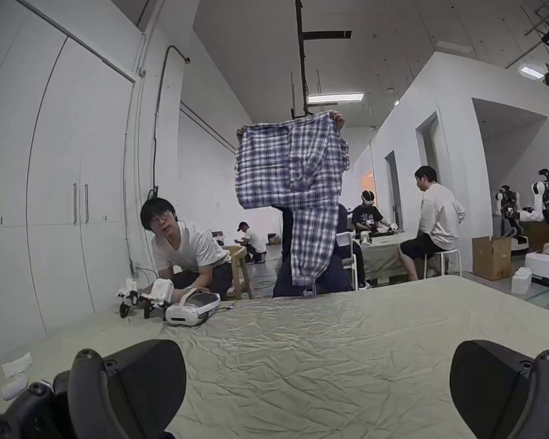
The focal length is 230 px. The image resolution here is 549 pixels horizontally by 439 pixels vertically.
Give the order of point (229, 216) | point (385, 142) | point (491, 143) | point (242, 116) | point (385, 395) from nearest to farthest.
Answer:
point (385, 395)
point (491, 143)
point (385, 142)
point (229, 216)
point (242, 116)

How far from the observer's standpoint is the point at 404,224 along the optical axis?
4458mm

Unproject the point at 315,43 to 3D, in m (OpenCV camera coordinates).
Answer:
(0.836, -4.606, 4.964)

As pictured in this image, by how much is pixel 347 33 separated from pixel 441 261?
573.5 cm

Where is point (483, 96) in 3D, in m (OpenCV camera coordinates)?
(2.769, -1.827, 2.068)

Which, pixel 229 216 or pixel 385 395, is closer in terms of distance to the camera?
pixel 385 395

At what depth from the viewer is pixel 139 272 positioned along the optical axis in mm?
1919

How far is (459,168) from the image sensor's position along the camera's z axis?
229.1cm

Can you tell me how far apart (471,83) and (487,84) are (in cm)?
34.5

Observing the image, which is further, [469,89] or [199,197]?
[199,197]

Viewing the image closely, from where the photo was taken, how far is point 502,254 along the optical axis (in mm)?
1676

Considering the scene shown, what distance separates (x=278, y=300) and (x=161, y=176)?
2015mm

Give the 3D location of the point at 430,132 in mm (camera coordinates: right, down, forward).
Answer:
(2565, -1542, 3194)

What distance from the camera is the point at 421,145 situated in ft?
11.155

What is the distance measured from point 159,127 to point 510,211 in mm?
4075

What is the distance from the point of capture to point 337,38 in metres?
4.692

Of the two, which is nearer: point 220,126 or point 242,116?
point 220,126

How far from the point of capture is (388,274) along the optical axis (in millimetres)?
2487

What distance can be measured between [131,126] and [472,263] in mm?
4032

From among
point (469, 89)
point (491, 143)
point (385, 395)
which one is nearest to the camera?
point (385, 395)

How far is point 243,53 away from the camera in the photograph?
17.229ft

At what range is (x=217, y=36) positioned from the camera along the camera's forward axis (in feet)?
14.629

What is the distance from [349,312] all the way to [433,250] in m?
1.552
